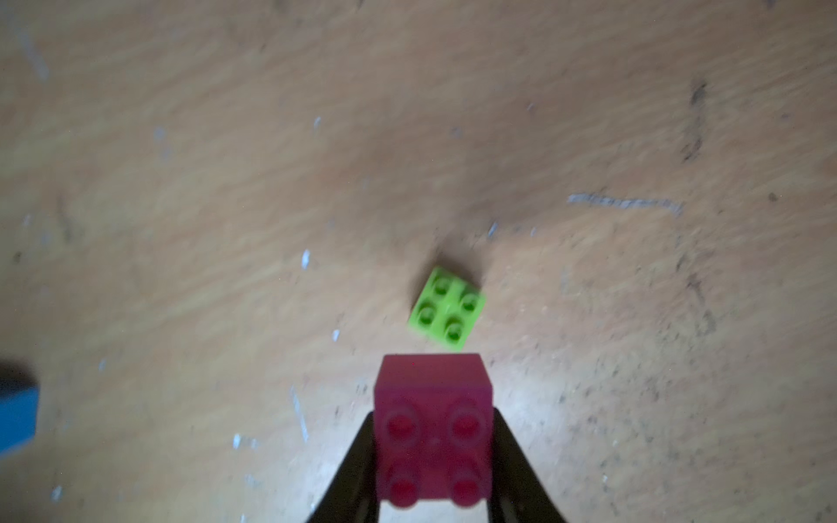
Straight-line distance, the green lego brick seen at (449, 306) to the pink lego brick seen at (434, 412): 8.5 centimetres.
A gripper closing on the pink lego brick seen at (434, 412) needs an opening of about 2.9 centimetres.
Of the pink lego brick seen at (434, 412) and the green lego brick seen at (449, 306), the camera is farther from the green lego brick.
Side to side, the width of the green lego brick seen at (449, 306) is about 3.1 centimetres.
